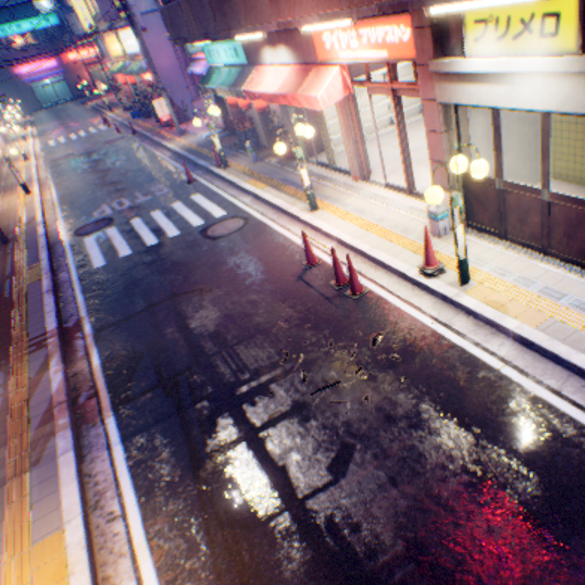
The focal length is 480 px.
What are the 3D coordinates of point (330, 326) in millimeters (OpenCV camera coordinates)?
(740, 631, 8664)

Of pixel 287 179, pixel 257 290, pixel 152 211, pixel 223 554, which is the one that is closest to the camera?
pixel 223 554

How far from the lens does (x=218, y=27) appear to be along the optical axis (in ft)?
47.1

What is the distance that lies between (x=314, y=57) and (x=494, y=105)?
6338mm

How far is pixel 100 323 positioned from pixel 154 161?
15.3 metres

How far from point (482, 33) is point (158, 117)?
25583 mm

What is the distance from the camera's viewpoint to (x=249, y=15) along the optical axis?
39.8 ft

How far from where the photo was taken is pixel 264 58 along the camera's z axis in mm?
15169

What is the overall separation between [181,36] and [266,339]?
13736 mm

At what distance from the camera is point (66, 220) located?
782 inches

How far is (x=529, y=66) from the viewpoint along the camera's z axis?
6.47 meters

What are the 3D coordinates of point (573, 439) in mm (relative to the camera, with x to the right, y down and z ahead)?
(3345, 1751, 5152)

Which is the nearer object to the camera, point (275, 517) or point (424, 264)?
point (275, 517)

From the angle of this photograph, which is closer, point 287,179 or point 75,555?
point 75,555

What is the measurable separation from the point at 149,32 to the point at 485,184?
86.9 feet

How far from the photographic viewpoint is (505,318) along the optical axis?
703cm

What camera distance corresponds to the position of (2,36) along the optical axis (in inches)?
2682

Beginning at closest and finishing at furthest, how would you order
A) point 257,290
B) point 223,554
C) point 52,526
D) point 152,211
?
1. point 223,554
2. point 52,526
3. point 257,290
4. point 152,211

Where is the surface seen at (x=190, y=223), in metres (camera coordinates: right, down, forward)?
(-3.04, -2.11, 15.68)

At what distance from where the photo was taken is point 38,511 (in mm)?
6728

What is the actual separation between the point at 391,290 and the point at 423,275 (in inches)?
26.6

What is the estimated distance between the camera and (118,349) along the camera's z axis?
10191mm

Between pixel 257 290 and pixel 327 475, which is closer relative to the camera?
pixel 327 475
